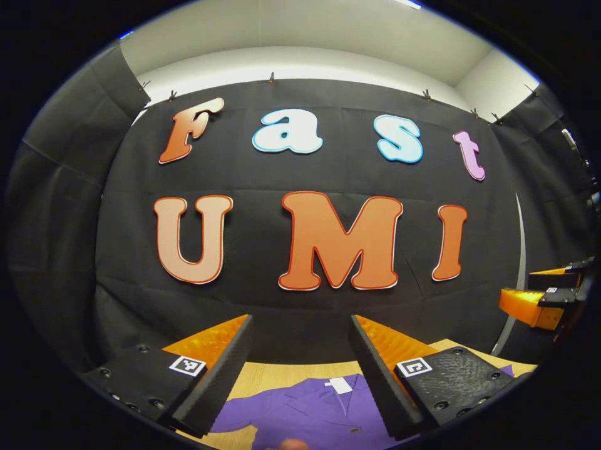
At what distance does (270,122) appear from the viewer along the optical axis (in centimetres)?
63.8

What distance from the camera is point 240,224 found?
0.59 meters

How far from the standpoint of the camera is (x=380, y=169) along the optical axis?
24.15 inches

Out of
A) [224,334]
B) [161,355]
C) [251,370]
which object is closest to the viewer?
[161,355]

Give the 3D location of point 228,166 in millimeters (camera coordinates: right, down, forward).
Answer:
(-240, -222, 610)

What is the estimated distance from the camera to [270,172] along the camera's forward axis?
24.00 inches

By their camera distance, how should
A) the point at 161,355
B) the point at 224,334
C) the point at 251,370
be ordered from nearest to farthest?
the point at 161,355
the point at 224,334
the point at 251,370

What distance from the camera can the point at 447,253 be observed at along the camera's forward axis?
1.854ft

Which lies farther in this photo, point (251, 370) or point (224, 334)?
point (251, 370)

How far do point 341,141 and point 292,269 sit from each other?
1.661 ft

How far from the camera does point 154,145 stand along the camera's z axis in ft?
2.03

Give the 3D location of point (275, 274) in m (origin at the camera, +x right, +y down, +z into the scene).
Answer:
(-0.075, 0.168, 0.582)

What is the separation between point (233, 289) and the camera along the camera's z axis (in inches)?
22.56

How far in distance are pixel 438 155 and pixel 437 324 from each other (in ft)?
2.53

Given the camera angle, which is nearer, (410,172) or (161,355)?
(161,355)

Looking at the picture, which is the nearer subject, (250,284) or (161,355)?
(161,355)

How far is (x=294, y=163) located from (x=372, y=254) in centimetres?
40.8

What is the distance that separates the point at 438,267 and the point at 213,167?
2.832 feet

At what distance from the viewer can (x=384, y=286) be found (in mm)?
580

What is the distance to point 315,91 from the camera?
66.3cm

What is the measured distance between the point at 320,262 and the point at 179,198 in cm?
52.7

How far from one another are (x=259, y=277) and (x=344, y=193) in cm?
39.2

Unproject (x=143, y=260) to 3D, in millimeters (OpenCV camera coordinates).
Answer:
(-580, 145, 558)
